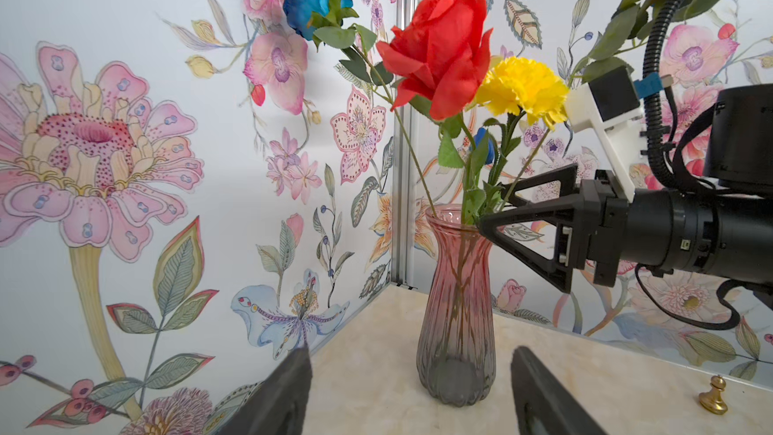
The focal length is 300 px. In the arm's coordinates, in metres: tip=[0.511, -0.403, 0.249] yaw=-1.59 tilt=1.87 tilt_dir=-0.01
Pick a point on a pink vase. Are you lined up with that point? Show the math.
Pink vase: pixel (454, 306)
Going straight down, the gripper lands: below the picture
Error right in the picture ≈ 0.051 m
Error up in the picture ≈ 0.235 m
Picture right, in the arm's axes = (cos(yaw), sin(yaw)) = (cos(-1.59), sin(-1.59)) = (-0.019, -1.000)
Picture up, in the arm's axes = (-sin(yaw), cos(yaw)) = (1.000, -0.019)
Move = error right × picture right + error up × picture up = 0.051 × (-0.019, -1.000) + 0.235 × (1.000, -0.019) = (0.234, -0.055) m
Target = tip + move = (0.511, -0.403) + (0.234, -0.055) = (0.745, -0.458) m
Distance to move = √(0.234² + (-0.055)²) = 0.240 m
Lined up (within 0.02 m)? 0.240 ≥ 0.02, so no
